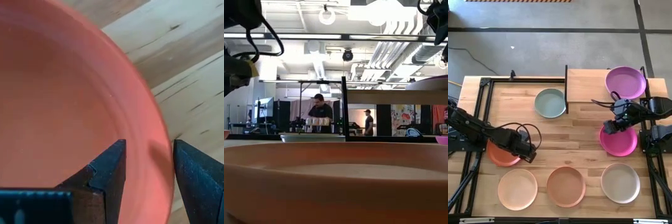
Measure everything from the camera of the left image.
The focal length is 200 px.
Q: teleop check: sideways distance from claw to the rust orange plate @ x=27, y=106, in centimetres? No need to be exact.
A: 7 left
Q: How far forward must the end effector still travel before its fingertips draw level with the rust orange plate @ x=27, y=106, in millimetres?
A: 15
